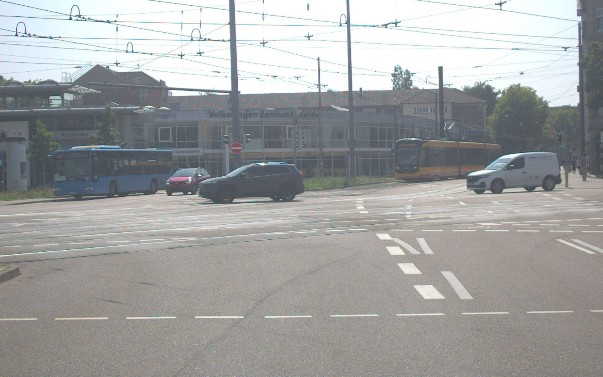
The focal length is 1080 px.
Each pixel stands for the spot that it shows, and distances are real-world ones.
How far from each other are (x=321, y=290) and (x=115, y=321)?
359 centimetres

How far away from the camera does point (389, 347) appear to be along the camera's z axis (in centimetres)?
935

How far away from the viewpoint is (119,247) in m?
20.1

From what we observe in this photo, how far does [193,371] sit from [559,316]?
15.5ft

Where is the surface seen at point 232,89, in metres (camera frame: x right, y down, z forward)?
(-3.47, -4.91, 55.82)

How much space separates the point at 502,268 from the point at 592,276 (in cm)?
159

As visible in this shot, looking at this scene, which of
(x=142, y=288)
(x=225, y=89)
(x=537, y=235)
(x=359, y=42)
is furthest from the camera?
(x=359, y=42)

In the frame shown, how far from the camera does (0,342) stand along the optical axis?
30.9 feet

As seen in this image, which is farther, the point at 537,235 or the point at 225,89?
the point at 225,89

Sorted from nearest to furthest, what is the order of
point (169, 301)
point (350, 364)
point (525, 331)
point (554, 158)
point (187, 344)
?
1. point (350, 364)
2. point (187, 344)
3. point (525, 331)
4. point (169, 301)
5. point (554, 158)

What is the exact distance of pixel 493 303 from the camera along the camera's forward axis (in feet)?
40.5

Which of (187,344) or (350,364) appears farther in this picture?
(187,344)

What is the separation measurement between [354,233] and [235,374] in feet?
50.0

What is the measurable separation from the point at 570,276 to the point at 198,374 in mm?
8644

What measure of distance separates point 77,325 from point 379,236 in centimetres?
1229

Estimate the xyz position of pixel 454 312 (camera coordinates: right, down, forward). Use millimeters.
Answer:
(1686, 1384, 11713)

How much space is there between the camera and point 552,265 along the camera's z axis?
1678 cm

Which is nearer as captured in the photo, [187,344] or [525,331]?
[187,344]

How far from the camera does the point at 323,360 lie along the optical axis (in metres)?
8.65

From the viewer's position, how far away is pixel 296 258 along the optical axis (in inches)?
705

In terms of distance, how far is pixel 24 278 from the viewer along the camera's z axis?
48.4ft

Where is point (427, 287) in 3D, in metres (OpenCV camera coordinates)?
(1.67, 1.33, 13.97)

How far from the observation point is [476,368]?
8324 millimetres
